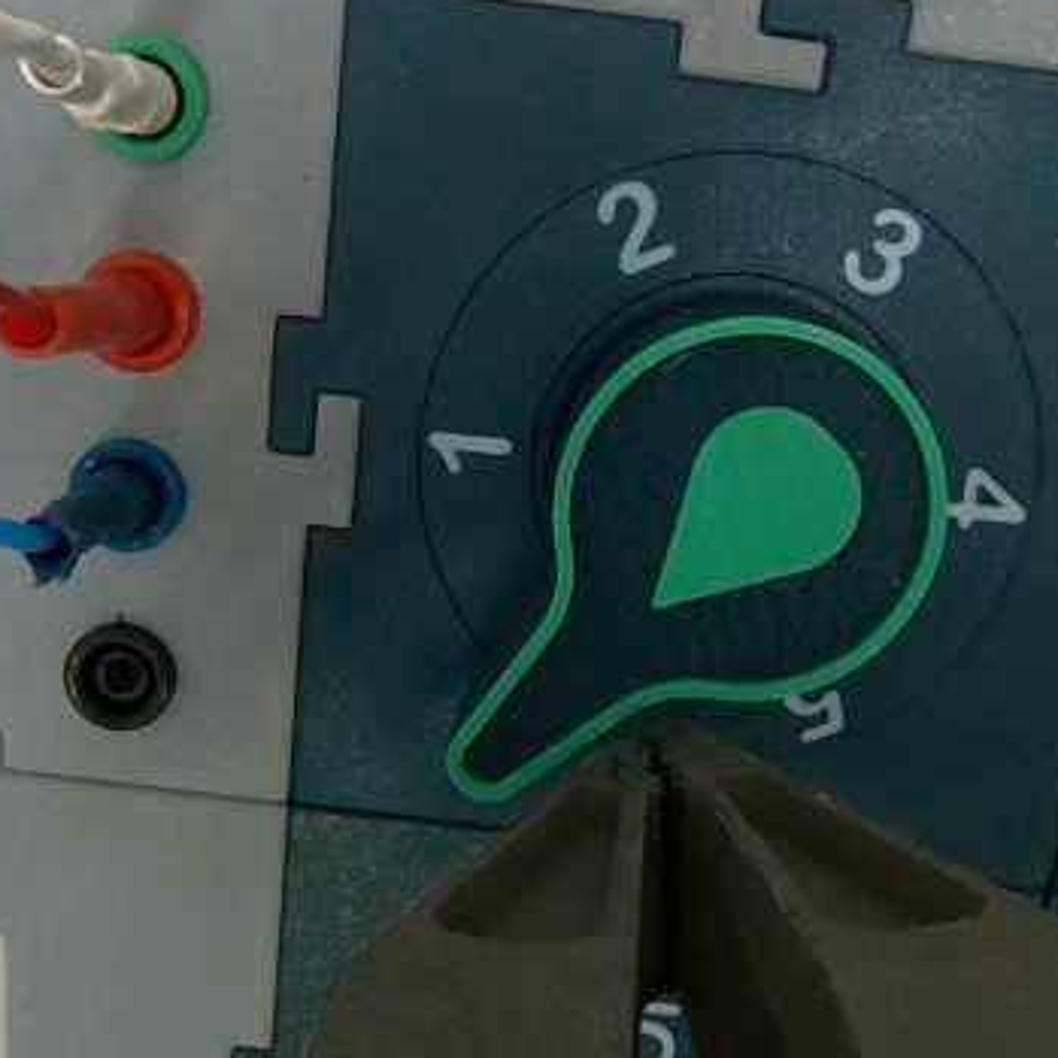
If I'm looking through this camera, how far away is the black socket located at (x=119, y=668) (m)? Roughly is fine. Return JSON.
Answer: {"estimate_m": 0.16}
